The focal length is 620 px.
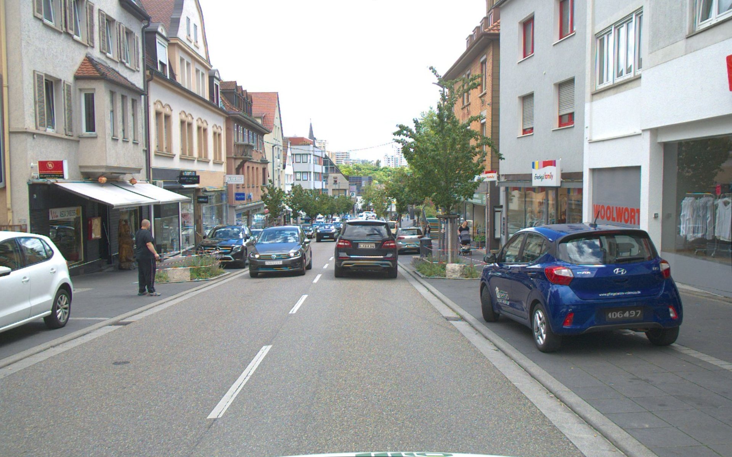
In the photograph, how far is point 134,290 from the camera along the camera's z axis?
1557 cm

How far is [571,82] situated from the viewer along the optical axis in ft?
67.6

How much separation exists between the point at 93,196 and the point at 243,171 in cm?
3287

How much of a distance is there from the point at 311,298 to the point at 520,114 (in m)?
14.9

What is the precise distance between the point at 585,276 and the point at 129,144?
18633 mm

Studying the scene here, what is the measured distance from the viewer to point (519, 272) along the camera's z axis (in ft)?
27.3

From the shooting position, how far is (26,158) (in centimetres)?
1664

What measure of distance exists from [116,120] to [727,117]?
1795 centimetres

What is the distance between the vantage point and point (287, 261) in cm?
1938

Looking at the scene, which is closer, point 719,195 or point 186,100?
point 719,195

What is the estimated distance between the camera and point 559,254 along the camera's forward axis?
24.0 feet

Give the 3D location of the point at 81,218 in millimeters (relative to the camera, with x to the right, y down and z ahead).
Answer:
(-9560, -204, 20233)

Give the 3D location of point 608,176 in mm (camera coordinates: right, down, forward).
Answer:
(6528, -1285, 16975)

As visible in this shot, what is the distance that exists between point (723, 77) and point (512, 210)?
621 inches

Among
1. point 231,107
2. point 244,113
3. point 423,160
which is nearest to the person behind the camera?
point 423,160

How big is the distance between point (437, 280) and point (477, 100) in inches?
728

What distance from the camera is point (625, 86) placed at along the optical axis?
622 inches

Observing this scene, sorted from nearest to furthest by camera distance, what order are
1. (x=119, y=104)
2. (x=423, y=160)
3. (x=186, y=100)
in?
(x=423, y=160) → (x=119, y=104) → (x=186, y=100)

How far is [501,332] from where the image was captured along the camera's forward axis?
350 inches

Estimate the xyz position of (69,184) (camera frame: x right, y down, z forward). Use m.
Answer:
(-8.96, -1.13, 18.26)

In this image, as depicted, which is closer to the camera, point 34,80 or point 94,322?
point 94,322

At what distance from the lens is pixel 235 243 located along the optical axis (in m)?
23.7

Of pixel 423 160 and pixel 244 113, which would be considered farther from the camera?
pixel 244 113
